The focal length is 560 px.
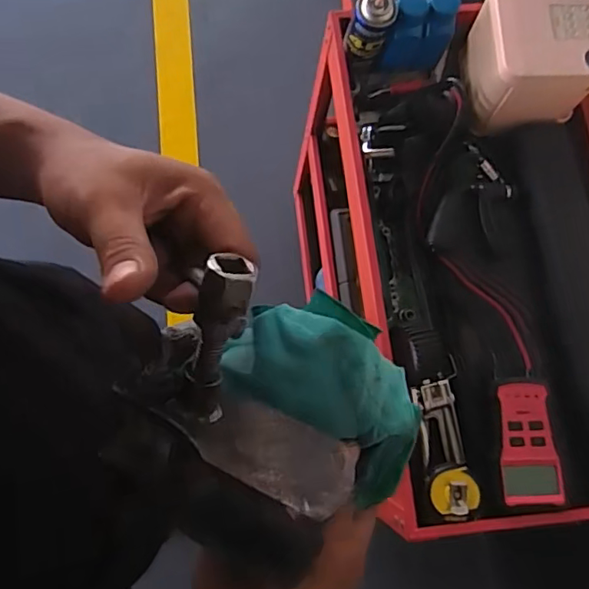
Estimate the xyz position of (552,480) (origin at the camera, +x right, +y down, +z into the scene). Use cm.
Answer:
(29.0, 20.8, 65.4)

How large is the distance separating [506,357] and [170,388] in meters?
0.531

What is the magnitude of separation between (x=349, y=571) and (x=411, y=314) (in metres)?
0.464

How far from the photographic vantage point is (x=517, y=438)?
661 millimetres

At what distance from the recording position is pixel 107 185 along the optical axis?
0.247 m

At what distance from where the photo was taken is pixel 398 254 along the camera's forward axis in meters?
0.749

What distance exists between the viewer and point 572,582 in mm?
1064

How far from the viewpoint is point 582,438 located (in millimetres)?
734

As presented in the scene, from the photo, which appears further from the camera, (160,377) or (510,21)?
(510,21)

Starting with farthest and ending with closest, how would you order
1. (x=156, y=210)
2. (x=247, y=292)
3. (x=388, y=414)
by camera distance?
(x=388, y=414) → (x=156, y=210) → (x=247, y=292)

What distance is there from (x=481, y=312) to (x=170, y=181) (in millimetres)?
544

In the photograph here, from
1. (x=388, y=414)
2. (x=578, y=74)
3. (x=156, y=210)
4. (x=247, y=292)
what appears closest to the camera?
(x=247, y=292)

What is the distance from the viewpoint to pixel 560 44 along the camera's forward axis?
66.5 cm

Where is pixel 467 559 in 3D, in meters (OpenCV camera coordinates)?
(0.353, 0.542, 1.195)

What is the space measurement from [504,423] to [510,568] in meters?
0.644

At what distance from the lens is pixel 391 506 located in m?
0.679

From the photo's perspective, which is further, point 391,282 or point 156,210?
point 391,282

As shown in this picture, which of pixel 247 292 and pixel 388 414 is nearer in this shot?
pixel 247 292

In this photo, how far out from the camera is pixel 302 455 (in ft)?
0.814

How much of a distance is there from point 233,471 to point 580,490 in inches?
24.92

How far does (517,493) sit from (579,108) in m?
0.494

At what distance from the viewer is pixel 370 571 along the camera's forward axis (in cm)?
128.2

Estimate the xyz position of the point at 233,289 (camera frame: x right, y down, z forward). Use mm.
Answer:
(-25, -2, 220)
